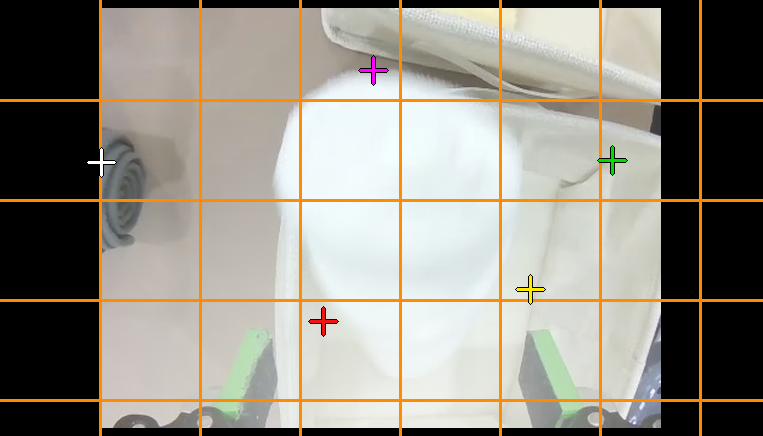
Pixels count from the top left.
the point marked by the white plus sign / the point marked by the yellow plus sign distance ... 324 mm
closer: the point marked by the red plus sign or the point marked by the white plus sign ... The point marked by the white plus sign
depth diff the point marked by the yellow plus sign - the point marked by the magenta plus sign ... 65 mm
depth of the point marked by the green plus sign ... 278 mm
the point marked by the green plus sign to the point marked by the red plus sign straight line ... 240 mm
